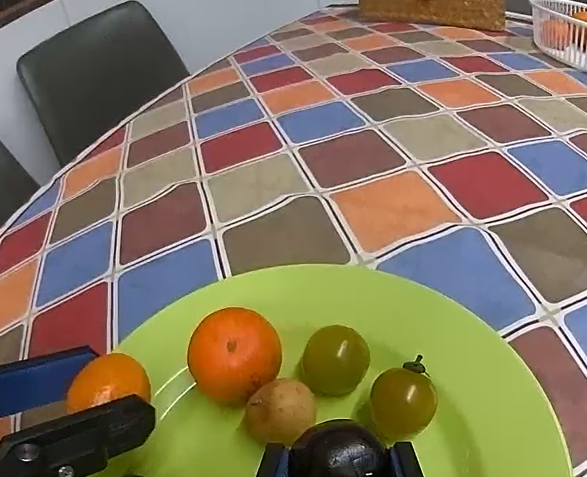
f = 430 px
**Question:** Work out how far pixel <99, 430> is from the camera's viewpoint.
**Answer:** 109 mm.

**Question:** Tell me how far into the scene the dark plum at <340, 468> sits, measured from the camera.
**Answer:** 99 mm.

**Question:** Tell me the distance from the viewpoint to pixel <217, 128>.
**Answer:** 420 mm.

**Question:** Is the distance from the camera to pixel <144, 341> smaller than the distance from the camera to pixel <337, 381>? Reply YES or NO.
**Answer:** NO.

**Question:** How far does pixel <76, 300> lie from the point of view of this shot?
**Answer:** 268 mm.

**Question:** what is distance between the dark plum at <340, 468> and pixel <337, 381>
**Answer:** 65 mm.

